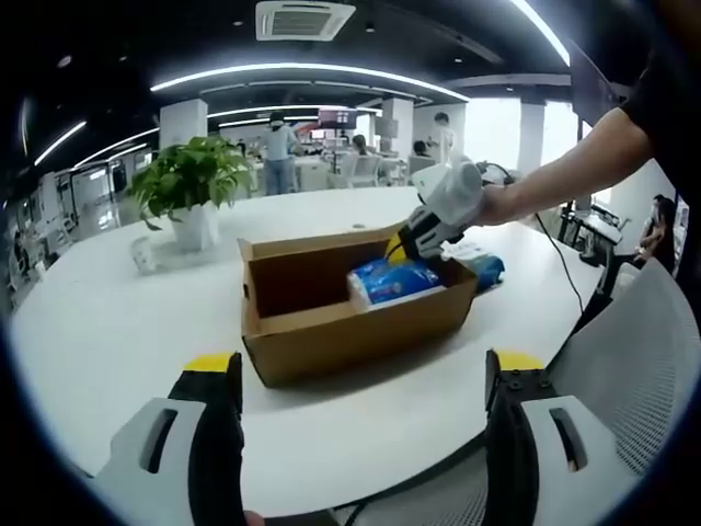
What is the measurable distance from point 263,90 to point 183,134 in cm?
221.8

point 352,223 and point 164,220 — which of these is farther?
point 164,220

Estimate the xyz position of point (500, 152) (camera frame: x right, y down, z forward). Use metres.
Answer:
(3.233, -2.350, 4.304)

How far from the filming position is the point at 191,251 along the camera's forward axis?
51.9 cm

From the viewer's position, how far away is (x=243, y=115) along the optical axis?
16.857 feet

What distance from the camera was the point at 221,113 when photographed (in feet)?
15.361

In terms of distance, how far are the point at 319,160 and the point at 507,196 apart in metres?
3.581

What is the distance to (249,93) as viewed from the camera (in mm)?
4282

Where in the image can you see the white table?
[99,329]

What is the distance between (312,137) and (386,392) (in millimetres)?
6332

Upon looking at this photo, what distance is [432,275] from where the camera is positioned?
343mm

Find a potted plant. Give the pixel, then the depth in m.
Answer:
(188, 186), 0.429 m

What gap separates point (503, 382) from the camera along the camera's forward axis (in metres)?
0.071

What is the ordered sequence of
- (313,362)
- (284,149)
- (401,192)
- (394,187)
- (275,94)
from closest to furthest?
1. (313,362)
2. (401,192)
3. (394,187)
4. (284,149)
5. (275,94)

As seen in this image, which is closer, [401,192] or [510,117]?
[401,192]

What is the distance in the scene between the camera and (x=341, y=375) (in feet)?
0.811

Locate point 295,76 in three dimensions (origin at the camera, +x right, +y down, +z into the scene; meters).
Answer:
(-1.450, -3.963, 3.899)

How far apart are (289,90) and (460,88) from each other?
4.341 metres

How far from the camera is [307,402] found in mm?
210
